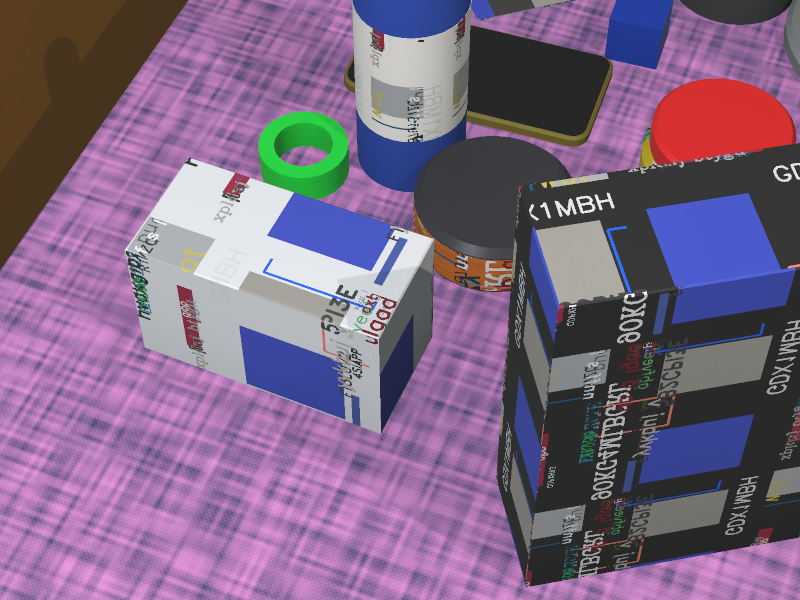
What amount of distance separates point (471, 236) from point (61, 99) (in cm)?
52.6

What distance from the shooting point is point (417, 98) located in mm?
874

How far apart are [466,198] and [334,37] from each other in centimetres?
17.6

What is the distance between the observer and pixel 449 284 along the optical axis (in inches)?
35.17

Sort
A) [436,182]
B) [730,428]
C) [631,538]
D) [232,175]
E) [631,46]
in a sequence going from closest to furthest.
[730,428] → [631,538] → [232,175] → [436,182] → [631,46]

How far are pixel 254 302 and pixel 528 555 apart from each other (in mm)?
171

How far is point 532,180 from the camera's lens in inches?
35.05

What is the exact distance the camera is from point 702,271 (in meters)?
0.626

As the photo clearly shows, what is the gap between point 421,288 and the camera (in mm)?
817

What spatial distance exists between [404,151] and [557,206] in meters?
0.271

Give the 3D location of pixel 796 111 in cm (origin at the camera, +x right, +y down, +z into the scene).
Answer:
(22.5, -10.7, 96.8)

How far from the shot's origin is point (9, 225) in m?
1.270

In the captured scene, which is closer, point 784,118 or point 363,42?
point 784,118

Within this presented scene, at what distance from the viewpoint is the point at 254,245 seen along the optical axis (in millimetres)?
807

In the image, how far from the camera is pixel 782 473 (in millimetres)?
747

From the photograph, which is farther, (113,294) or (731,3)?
(731,3)

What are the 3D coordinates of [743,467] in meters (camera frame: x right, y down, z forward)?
(0.148, 0.072, 0.736)
